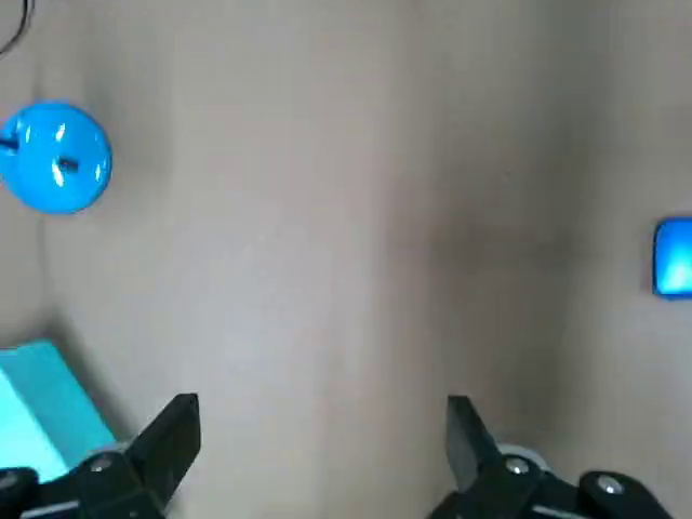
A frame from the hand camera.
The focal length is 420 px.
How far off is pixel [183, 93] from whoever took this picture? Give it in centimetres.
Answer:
53.9 cm.
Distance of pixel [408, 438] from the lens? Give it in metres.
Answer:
0.588 m.
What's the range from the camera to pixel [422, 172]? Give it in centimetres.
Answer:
55.1 cm.
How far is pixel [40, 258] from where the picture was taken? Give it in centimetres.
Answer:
56.0 cm.
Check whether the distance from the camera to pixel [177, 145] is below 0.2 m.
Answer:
No.
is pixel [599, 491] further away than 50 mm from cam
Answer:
Yes.
